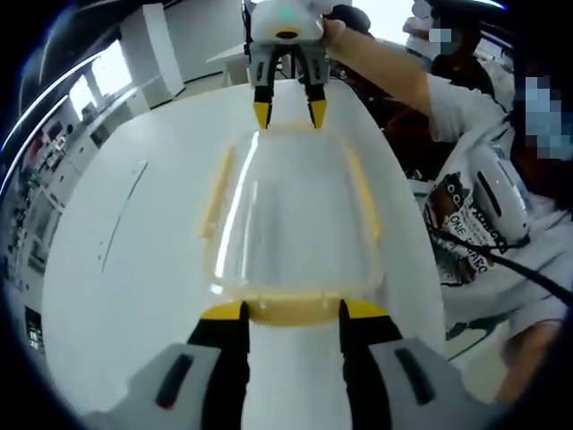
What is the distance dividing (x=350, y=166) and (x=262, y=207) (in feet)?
0.53

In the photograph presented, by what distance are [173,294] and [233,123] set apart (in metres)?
0.39

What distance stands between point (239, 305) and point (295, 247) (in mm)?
135

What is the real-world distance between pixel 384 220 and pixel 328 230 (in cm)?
8.4

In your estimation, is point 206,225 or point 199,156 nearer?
point 206,225

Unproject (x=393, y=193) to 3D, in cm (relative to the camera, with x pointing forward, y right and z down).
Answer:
(26.7, 16.2, -3.3)

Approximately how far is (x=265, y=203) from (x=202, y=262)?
11.9 centimetres

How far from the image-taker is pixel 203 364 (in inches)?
1.81

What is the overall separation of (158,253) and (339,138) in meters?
0.38

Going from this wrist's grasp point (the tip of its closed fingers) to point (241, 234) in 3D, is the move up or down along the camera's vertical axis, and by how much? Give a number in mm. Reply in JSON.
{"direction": "up", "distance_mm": 24}

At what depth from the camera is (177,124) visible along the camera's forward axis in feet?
1.51

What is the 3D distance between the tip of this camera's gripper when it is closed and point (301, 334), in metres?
0.09

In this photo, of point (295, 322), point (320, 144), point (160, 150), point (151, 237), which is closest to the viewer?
point (295, 322)

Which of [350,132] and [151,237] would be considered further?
[350,132]

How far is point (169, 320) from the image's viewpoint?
178mm

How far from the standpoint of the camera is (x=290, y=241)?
0.759 ft

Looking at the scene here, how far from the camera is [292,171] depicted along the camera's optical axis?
0.984 ft

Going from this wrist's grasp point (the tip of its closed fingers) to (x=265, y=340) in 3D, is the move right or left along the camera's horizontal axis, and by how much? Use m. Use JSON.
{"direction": "left", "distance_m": 0.025}

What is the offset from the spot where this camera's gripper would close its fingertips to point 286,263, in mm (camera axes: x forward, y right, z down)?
(91, -2, 7)

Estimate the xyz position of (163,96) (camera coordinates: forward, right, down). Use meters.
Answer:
(2.750, -2.740, -2.523)

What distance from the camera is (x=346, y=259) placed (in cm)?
21.6

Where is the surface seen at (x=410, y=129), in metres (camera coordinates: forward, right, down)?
(0.683, 0.552, -0.392)

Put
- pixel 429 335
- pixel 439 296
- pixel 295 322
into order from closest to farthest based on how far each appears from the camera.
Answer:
pixel 295 322 → pixel 429 335 → pixel 439 296

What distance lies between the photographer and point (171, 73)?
102.55 inches

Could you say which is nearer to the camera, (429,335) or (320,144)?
(429,335)

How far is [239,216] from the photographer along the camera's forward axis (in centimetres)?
25.9

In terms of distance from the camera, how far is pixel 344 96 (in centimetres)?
47.4
